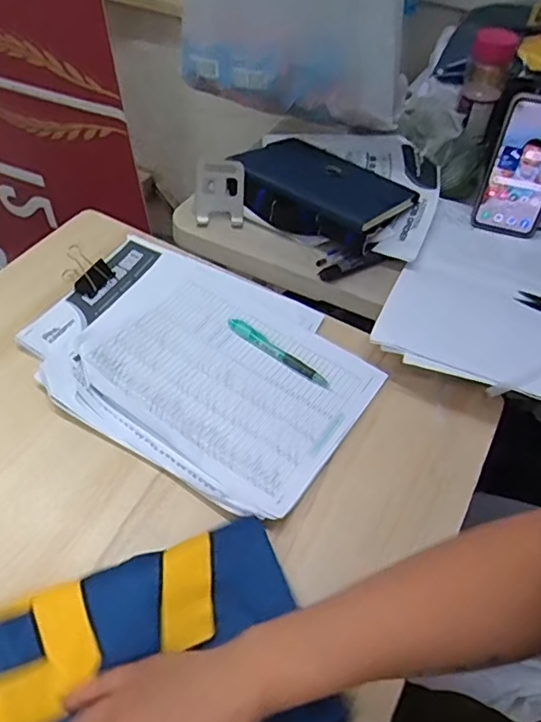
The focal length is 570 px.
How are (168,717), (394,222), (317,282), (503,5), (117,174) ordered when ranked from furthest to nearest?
(117,174)
(503,5)
(394,222)
(317,282)
(168,717)

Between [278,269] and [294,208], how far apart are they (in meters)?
0.079

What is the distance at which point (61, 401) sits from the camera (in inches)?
22.44

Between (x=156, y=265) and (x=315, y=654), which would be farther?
(x=156, y=265)

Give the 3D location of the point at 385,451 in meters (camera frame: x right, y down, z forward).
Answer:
(0.121, 0.096, 0.599)

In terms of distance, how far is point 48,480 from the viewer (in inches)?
20.65

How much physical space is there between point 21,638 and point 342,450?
33.4 centimetres

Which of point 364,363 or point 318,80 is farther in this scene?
point 318,80

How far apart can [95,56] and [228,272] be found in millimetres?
636

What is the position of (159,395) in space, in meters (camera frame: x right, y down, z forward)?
(-0.115, 0.035, 0.588)

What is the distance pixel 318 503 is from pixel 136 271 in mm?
368

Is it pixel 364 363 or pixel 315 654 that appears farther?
pixel 364 363

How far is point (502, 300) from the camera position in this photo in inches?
25.82

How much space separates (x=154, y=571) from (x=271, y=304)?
348 millimetres

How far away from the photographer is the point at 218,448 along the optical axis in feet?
1.831

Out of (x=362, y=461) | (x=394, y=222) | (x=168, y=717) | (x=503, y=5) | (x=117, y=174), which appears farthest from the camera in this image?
(x=117, y=174)

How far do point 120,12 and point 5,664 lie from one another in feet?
4.388

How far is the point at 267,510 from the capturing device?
51.5 cm

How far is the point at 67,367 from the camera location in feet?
1.926

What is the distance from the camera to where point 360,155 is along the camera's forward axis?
78.9 cm

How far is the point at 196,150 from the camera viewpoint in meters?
1.391

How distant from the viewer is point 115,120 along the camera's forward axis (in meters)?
1.168

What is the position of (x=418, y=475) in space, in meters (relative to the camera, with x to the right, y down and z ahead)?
(0.152, 0.118, 0.587)
